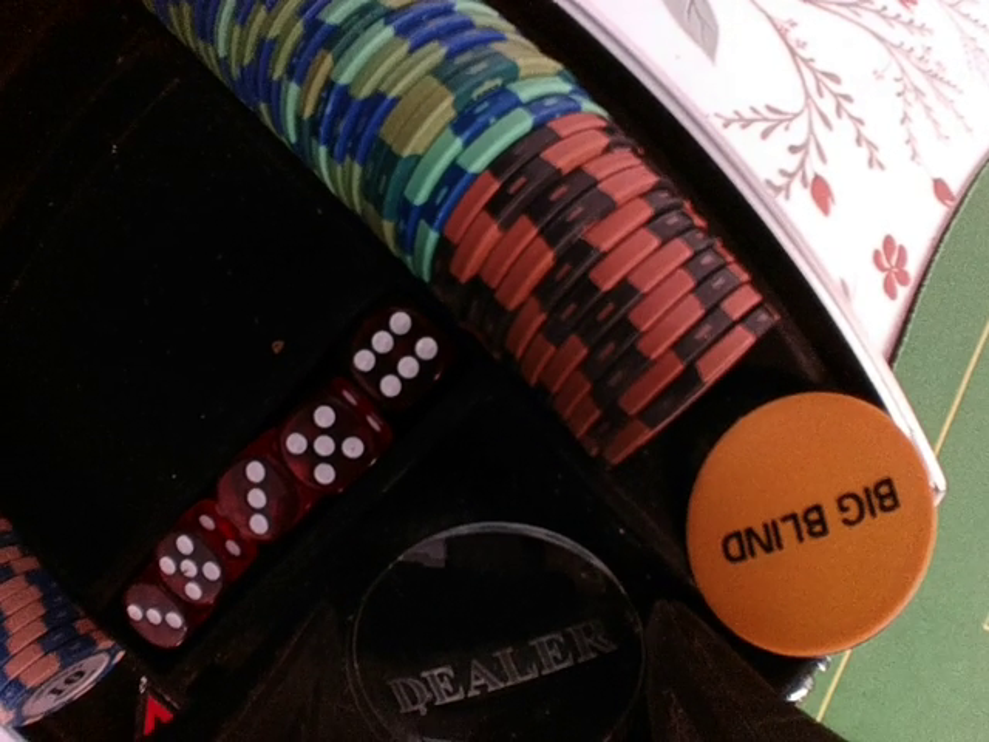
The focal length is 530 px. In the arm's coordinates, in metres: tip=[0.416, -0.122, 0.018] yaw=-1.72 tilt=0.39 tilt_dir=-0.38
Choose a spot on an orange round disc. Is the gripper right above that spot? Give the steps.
Orange round disc: pixel (812, 517)
Going straight down, the gripper lands at: (491, 631)
Error right in the picture ≈ 0.056 m
Error up in the picture ≈ 0.026 m
Picture right, in the arm's axes = (cos(yaw), sin(yaw)) = (cos(-1.72), sin(-1.72)) = (-0.149, -0.989)
Picture up, in the arm's axes = (-sin(yaw), cos(yaw)) = (0.989, -0.149)
Move = error right * picture right + error up * picture up = 0.056 * (-0.149, -0.989) + 0.026 * (0.989, -0.149) = (0.017, -0.059) m
New position = tip + move = (0.416, -0.122) + (0.017, -0.059) = (0.433, -0.181) m
Length of the move = sqrt(0.017^2 + (-0.059)^2) = 0.061 m
Lined up (within 0.02 m)? 0.061 >= 0.02, so no
